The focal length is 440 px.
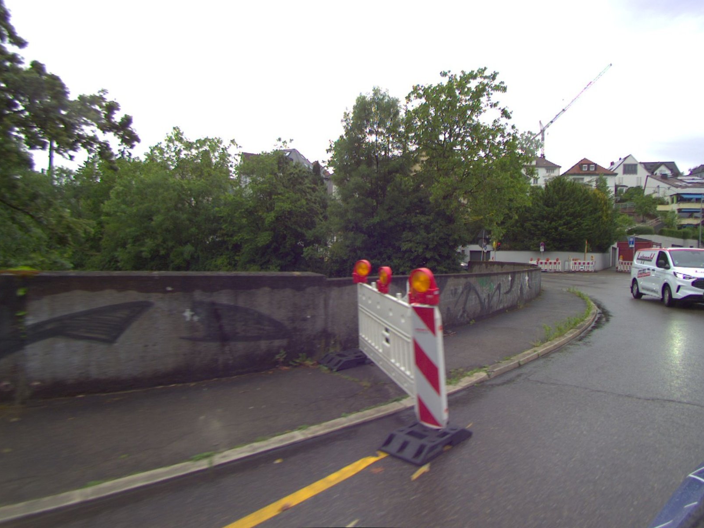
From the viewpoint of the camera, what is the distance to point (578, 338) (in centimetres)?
868

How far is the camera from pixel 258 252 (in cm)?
4051

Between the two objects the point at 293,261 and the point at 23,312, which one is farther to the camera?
the point at 293,261

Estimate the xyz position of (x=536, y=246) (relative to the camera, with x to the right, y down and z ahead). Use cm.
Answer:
(1882, -172, 4462)

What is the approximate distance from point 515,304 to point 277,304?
8170 millimetres

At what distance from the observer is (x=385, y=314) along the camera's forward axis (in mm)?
5036

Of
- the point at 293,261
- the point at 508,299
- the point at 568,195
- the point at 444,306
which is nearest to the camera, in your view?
the point at 444,306

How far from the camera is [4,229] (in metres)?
11.3

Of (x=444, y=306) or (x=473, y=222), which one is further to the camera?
(x=473, y=222)

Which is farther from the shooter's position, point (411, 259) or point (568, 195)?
point (568, 195)

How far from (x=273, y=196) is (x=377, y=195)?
9052 millimetres

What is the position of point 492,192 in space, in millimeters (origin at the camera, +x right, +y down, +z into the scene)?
(9667, -4751, 30070)

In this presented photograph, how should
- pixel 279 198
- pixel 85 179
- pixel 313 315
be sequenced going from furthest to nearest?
1. pixel 85 179
2. pixel 279 198
3. pixel 313 315

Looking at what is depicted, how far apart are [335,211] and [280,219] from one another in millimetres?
10572

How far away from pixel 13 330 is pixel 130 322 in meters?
0.99

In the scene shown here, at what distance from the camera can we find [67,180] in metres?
46.8

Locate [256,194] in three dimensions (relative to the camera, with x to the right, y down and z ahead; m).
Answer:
(-8.16, -5.70, 37.30)

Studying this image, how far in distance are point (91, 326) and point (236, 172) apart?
3640cm

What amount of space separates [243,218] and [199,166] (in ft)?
26.0

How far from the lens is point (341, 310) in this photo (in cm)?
612

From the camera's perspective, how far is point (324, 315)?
230 inches

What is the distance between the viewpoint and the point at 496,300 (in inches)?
405

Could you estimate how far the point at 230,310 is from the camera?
5.12 metres
